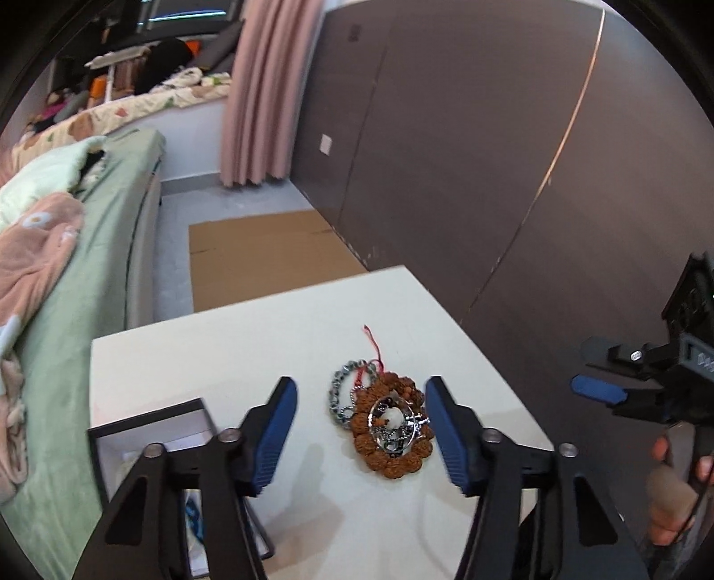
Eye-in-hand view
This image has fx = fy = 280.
Of the point at (318,190) and the point at (142,188), which has the smaller depth? -> The point at (142,188)
Checking: how far is the point at (573,280) from the point at (292,535), in cm? -> 64.9 centimeters
Judge whether the point at (292,535) lies more than 10 centimeters away from the camera. True or false? -> True
Find the depth of the point at (371,264). (Unit: cm) -> 110.2 centimeters
What's the distance between the point at (318,190) and the point at (362,213), in cm? -> 42.2 centimeters
Between the point at (379,160) and the point at (573,280), which is nearer the lens? -> The point at (573,280)
Can you tell how far the point at (362,213) is from the camera, in cm? -> 107.2 centimeters
Using depth, how far is the point at (371,264) from the point at (379,160), in cm? -> 41.7 centimeters
